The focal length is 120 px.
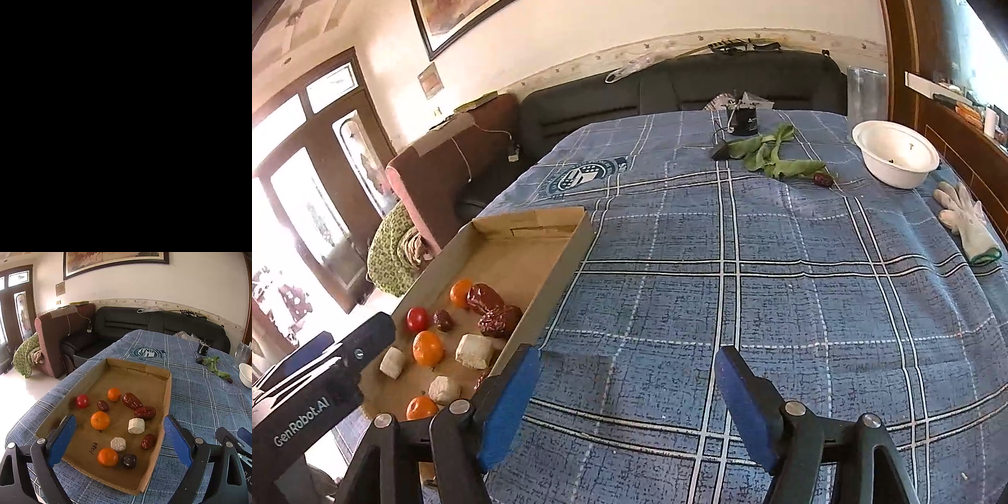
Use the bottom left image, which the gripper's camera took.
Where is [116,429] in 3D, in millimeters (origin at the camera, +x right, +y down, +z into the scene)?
(-16, 98, 211)

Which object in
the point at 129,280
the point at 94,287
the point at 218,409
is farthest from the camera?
the point at 94,287

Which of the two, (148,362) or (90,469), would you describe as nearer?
(90,469)

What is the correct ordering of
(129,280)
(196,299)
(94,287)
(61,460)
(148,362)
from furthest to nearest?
1. (94,287)
2. (129,280)
3. (196,299)
4. (148,362)
5. (61,460)

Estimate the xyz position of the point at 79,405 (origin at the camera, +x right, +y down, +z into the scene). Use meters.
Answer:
(-0.098, 0.058, 0.235)

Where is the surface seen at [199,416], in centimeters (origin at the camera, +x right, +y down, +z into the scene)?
(17.7, 9.0, 23.8)

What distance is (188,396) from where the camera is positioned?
29.2 cm

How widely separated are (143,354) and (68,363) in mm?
1234

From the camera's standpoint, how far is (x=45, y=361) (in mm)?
1327

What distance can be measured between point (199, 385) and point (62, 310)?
5.142 ft

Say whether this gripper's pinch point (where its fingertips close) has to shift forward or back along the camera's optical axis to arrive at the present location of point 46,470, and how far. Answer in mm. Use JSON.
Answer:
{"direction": "back", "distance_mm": 91}

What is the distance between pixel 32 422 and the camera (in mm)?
193

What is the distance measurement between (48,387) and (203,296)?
7.841 feet

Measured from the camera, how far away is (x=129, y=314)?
1349 mm

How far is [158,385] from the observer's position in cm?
31.8

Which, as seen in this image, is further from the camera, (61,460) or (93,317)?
(93,317)

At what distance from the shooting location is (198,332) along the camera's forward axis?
1112mm

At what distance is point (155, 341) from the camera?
0.591 m

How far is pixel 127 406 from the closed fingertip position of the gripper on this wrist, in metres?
0.121

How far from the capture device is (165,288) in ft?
3.813

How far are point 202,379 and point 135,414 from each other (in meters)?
0.281

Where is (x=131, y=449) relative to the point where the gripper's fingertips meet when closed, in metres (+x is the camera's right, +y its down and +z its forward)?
(0.017, 0.084, 0.051)

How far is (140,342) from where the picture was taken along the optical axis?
0.568 metres

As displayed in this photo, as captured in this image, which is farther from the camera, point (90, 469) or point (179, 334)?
point (179, 334)

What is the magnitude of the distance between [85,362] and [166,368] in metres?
0.281

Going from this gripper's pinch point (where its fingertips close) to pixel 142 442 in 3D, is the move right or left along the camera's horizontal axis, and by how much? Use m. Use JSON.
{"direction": "right", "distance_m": 0.036}

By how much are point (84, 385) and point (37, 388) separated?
1.573 meters
